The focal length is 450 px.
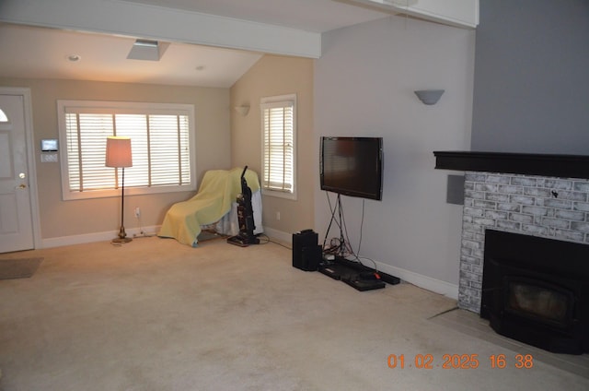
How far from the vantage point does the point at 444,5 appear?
11.3 ft

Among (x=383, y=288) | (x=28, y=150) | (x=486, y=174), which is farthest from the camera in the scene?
(x=28, y=150)

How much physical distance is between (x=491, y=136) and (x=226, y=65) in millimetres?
4016

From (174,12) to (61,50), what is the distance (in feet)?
5.70

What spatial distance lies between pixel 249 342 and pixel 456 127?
2.49m

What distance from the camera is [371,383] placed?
2.75 m

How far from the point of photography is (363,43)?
482cm

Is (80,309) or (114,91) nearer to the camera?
(80,309)

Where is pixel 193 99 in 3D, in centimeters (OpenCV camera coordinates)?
(-156, -149, 700)

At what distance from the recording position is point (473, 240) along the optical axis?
3.74m

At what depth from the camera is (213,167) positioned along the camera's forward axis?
7.32 m

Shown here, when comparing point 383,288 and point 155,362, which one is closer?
point 155,362

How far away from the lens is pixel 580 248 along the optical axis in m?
3.08

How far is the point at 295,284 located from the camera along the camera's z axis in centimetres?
455

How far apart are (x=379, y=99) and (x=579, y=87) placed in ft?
6.34

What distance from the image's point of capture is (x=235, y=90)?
23.6 ft

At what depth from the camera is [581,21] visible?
3.06 m

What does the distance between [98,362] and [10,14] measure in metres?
2.70

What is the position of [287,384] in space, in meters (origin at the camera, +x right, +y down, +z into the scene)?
(-0.04, 1.14, 2.75)

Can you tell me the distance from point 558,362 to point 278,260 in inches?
124

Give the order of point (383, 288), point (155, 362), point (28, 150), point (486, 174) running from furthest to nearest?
point (28, 150), point (383, 288), point (486, 174), point (155, 362)

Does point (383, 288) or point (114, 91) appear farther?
point (114, 91)

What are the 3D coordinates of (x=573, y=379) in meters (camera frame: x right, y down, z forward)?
(1.71, 1.12, 2.76)
